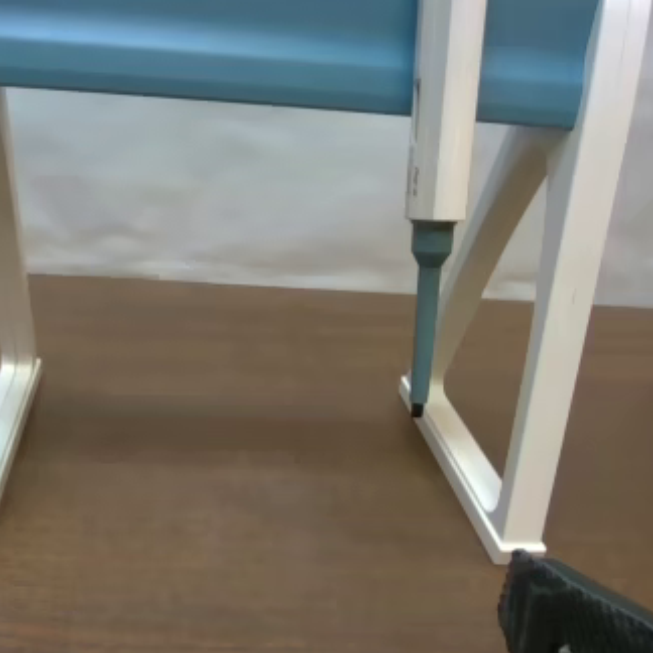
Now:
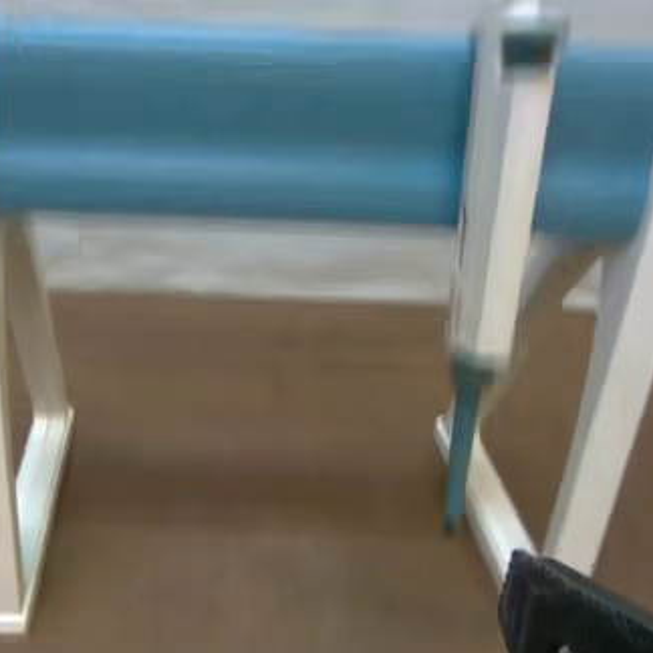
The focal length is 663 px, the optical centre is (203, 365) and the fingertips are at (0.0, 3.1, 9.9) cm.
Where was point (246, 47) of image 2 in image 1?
out of view
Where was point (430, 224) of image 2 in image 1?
[388, 114]
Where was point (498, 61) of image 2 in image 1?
out of view
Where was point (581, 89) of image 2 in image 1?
out of view
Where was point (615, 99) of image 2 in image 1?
out of view
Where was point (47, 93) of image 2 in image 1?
out of view
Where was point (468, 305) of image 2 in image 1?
[424, 172]
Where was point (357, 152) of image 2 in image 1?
[320, 35]
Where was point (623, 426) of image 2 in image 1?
[572, 330]
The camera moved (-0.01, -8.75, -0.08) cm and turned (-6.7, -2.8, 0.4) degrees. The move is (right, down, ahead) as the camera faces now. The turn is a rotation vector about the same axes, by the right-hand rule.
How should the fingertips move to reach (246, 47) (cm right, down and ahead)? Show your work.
Match in image 1: out of view, so can't triangulate
Estimated depth ≈ 24.2 cm
Right of the camera = (x - centre x) * depth / focal length = (246 - 203) * 24.2 / 663 = 1.6 cm
Down from the camera = (y - centre y) * depth / focal length = (47 - 365) * 24.2 / 663 = -11.6 cm
From the fingertips = (right, down, depth) - fingertips = (1.6, -11.6, 24.2) - (0.0, 3.1, 9.9) = (1.6, -14.7, 14.3) cm
Between the fingers? no
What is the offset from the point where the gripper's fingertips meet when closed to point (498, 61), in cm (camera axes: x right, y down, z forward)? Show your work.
Match in image 1: out of view, so can't triangulate
Estimated depth ≈ 22.7 cm
Right of the camera = (x - centre x) * depth / focal length = (498 - 203) * 22.7 / 663 = 10.1 cm
Down from the camera = (y - centre y) * depth / focal length = (61 - 365) * 22.7 / 663 = -10.4 cm
From the fingertips = (right, down, depth) - fingertips = (10.1, -10.4, 22.7) - (0.0, 3.1, 9.9) = (10.1, -13.5, 12.8) cm
Between the fingers? no
